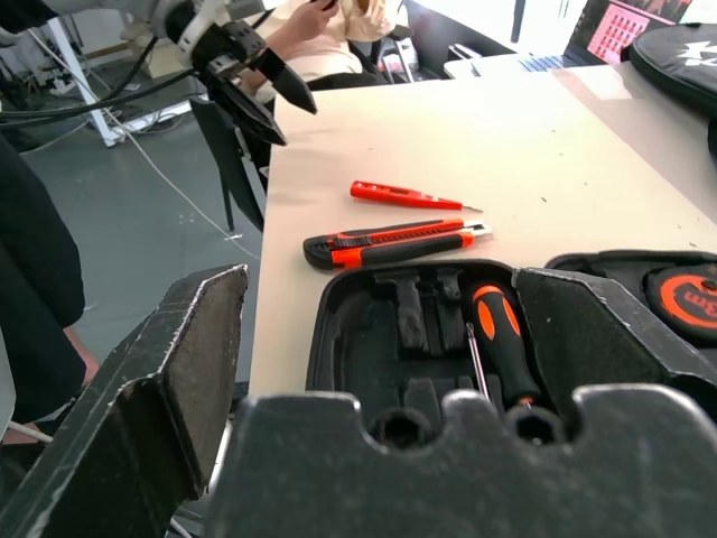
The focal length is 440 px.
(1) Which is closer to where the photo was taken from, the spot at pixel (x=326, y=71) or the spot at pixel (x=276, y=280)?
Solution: The spot at pixel (x=276, y=280).
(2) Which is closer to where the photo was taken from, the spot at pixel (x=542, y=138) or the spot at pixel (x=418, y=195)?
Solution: The spot at pixel (x=418, y=195).
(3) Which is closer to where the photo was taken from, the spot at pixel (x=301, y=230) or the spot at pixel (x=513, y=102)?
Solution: The spot at pixel (x=301, y=230).
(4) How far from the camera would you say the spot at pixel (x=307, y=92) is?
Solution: 44.6 centimetres.
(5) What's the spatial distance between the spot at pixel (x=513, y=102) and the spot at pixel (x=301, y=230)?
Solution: 35.0 centimetres.
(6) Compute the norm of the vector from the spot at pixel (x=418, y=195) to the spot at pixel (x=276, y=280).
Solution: 15.4 centimetres.
